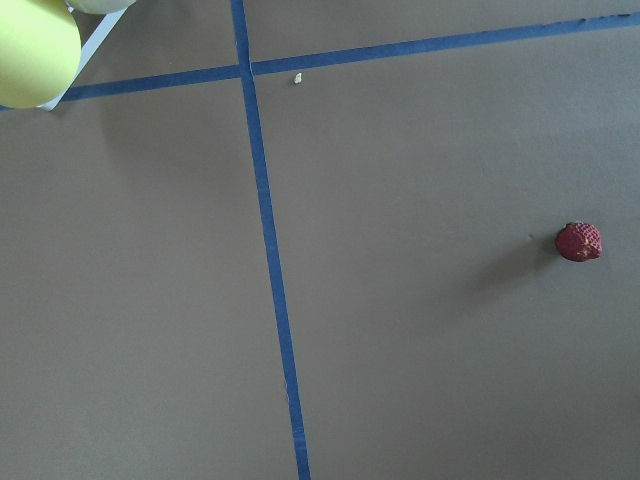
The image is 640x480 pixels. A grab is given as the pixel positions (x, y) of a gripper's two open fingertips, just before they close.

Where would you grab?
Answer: [[564, 271], [576, 208]]

